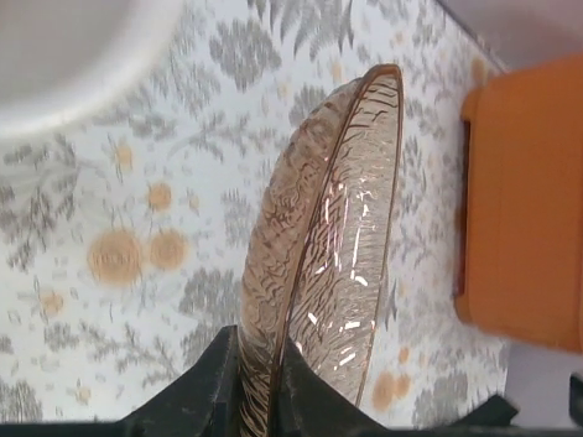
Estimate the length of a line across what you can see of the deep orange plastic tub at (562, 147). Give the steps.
Actual size ≈ 32.9 cm
Edges: (545, 345), (564, 60)
Size in pixels = √((564 - 545)² + (345 - 60)²) = 286 px
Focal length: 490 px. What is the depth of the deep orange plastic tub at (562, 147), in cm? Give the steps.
Depth = focal length × actual size / size in pixels = 490 × 32.9 / 286 = 56.4 cm
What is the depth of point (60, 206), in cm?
30.3
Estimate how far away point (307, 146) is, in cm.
12.8
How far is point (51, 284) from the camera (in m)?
0.304
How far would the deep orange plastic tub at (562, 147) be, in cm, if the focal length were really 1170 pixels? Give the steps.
Depth = focal length × actual size / size in pixels = 1170 × 32.9 / 286 = 134.6 cm
